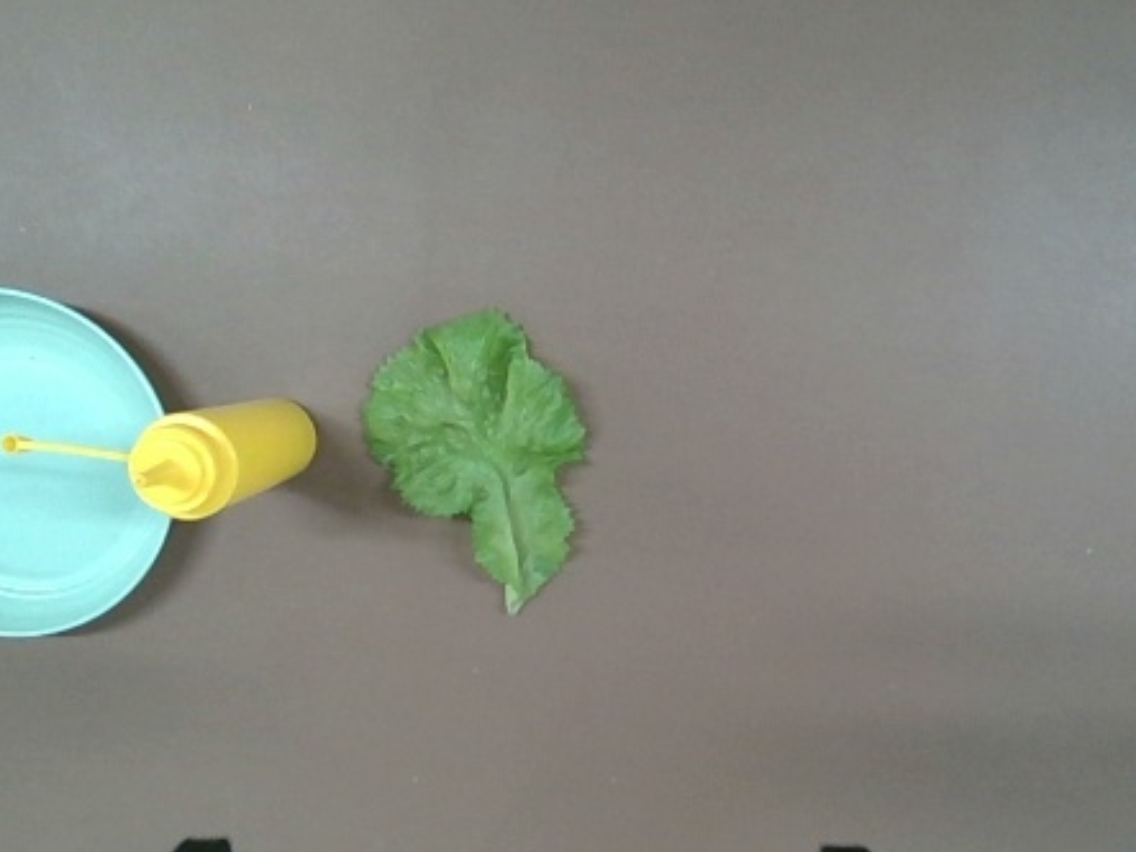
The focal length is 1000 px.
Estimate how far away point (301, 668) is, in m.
0.599
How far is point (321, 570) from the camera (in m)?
0.589
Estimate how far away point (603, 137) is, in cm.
54.7
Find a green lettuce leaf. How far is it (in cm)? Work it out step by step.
Location: (473, 424)
Opposite edges: (403, 350), (570, 530)
Size in the image = √((570 − 403)² + (530 − 350)²) = 246 px
Physical size ≈ 14.0 cm
Distance from the camera = focal length × physical size / size in the image = 1000 × 14.0 / 246 = 56.9 cm
